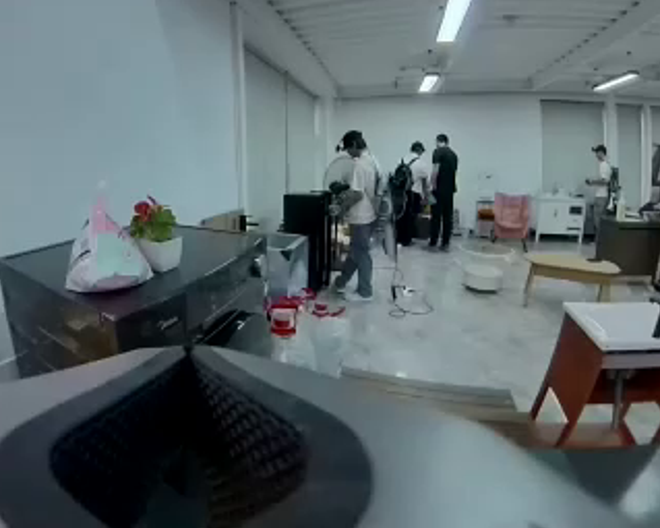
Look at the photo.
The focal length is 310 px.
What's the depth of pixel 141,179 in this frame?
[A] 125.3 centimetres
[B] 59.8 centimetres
A
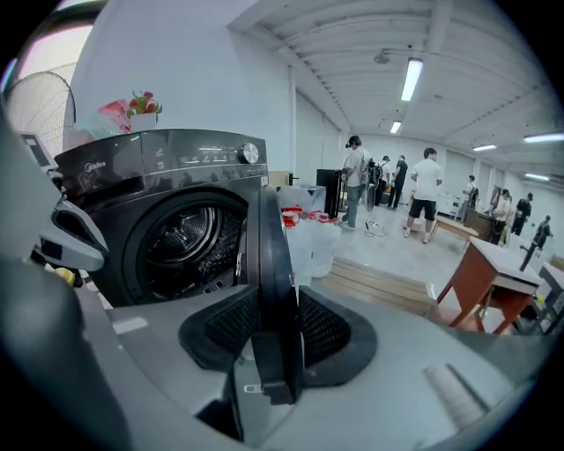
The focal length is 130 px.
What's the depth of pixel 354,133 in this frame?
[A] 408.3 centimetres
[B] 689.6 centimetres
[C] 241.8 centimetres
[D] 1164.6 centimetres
A
